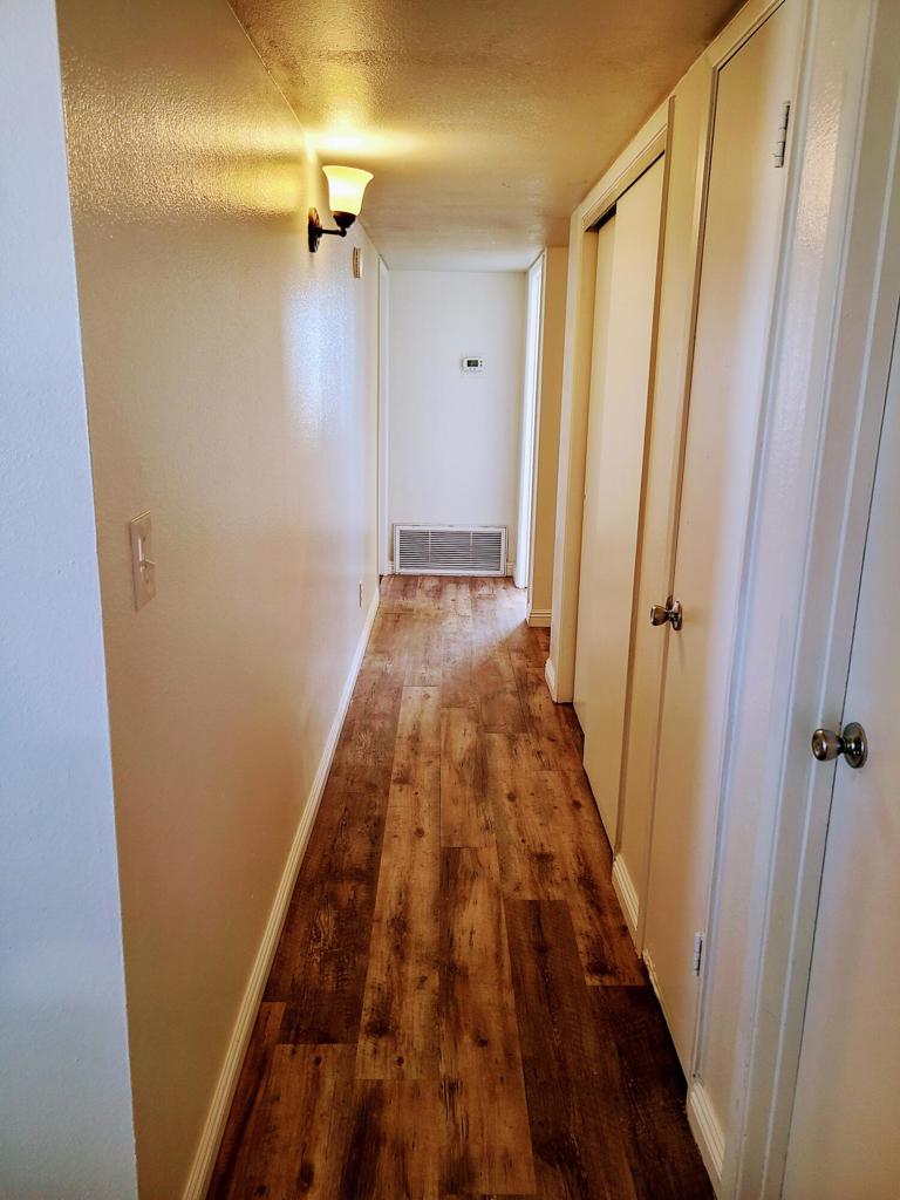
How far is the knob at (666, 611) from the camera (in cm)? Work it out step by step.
Edges: (672, 596), (672, 630)
Physical size ≈ 7.5 cm
Size in the image = 630 - 596 = 34 px
Focal length ≈ 900 px
Distance from the camera = focal length * physical size / size in the image = 900 * 7.5 / 34 = 198.5 cm
